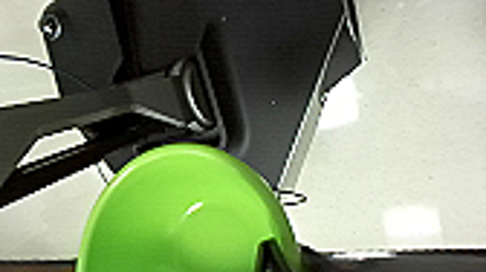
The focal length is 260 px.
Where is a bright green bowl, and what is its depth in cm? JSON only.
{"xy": [180, 218], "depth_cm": 19.3}
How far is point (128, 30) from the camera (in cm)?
55.9
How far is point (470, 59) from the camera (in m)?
0.589
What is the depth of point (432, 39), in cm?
60.0
